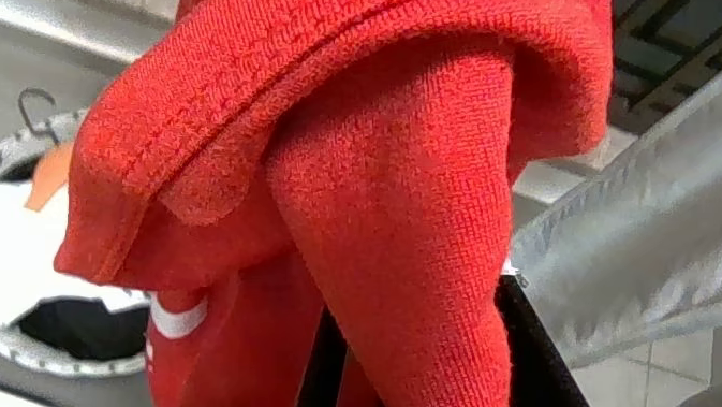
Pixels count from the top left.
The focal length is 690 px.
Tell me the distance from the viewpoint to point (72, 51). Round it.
118 centimeters
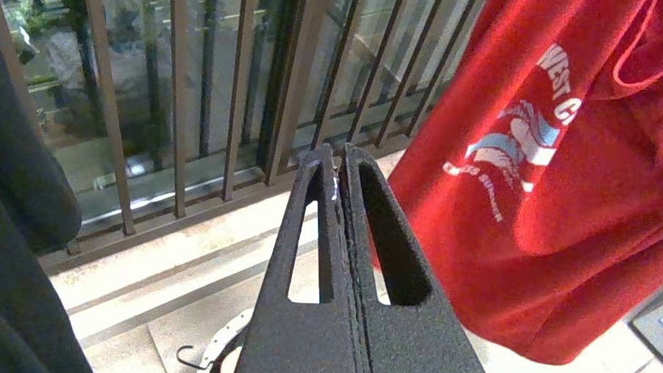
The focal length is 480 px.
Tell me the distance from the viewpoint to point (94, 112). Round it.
81 centimeters
